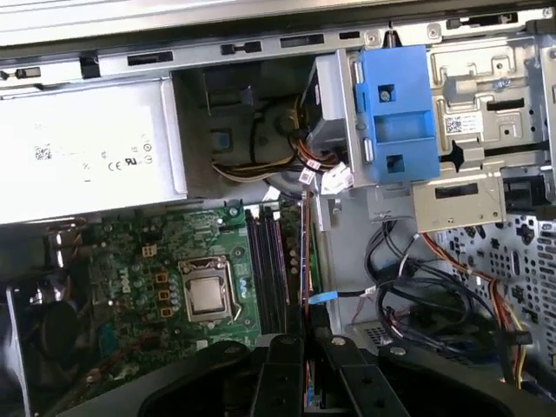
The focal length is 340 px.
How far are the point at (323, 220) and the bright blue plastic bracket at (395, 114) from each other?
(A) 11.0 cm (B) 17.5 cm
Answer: (B)
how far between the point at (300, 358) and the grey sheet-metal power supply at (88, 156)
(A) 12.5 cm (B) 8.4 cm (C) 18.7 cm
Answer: (C)
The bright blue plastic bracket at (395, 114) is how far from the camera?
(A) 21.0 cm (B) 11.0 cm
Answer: (A)
